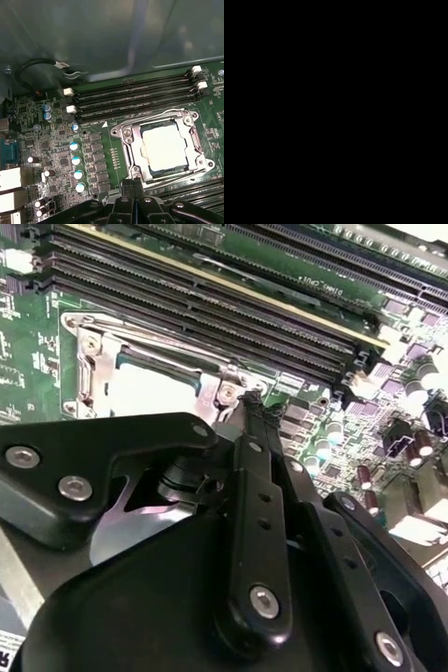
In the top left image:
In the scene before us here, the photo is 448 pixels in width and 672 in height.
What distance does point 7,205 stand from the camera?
6.21 inches

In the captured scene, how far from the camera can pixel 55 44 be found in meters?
0.154

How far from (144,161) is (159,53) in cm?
11.3

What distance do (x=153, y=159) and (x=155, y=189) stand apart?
31mm

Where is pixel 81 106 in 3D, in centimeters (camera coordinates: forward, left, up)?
(20.9, 3.4, 0.6)

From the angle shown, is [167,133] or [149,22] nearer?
[149,22]

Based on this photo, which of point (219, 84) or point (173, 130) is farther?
point (219, 84)

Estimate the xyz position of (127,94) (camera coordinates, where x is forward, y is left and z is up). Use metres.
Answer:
(0.213, -0.019, 0.020)

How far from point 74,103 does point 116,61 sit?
0.062 m

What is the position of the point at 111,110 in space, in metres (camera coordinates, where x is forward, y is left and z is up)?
(0.209, 0.001, 0.001)

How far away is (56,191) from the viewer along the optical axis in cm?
18.7

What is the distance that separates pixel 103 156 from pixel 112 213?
101 millimetres

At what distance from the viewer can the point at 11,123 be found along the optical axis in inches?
7.33

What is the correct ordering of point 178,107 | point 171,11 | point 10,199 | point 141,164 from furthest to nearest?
point 178,107, point 141,164, point 10,199, point 171,11

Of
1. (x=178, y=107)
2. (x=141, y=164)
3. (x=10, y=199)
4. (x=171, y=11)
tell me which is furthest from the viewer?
(x=178, y=107)

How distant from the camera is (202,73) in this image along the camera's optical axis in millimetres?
205

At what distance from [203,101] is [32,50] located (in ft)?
0.613

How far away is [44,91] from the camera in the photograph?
0.713 feet

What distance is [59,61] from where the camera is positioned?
0.580 ft

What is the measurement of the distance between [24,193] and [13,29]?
14.2 centimetres

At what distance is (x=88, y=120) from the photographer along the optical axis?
204mm

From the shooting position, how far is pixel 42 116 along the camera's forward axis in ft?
0.684
